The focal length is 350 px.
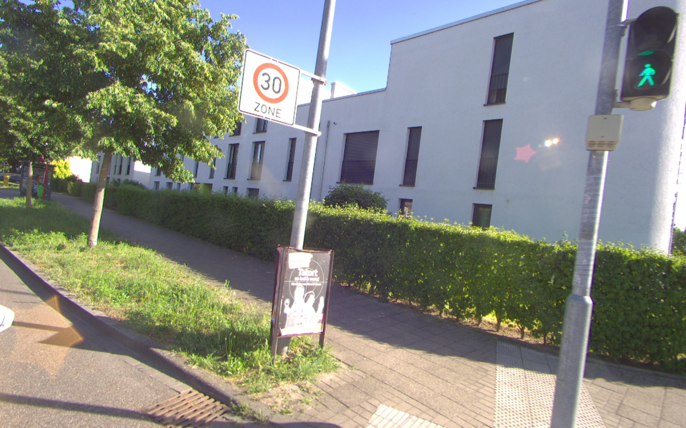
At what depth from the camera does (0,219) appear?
1088cm

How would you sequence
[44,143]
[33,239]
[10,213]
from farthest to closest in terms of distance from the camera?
[44,143], [10,213], [33,239]

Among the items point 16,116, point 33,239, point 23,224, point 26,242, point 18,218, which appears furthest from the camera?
point 16,116

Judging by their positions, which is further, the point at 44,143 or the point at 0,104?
the point at 44,143

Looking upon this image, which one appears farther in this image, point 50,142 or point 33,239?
point 50,142

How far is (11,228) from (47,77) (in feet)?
15.7

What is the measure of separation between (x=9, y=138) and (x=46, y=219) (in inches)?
164

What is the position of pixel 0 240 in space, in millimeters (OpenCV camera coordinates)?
(-8431, 406, 8643)

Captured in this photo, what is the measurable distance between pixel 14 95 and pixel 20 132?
186 centimetres

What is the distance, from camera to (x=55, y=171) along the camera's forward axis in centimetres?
2581

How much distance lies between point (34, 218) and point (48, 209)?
471cm

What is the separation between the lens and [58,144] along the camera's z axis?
47.5 ft

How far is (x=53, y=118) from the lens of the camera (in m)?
13.6

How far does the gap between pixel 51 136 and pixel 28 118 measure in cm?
92

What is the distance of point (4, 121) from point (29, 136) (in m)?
1.35

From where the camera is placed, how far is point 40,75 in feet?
25.5

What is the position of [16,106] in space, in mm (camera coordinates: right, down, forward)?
(-12814, -4397, 13792)

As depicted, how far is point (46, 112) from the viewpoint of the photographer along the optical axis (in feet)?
44.8

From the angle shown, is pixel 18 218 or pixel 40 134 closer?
pixel 18 218

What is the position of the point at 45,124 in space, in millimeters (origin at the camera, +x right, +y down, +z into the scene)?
(-11638, -3727, 13705)

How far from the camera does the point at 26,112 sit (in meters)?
14.8

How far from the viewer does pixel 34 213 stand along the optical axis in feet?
45.4

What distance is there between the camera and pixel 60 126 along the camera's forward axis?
14.5 meters
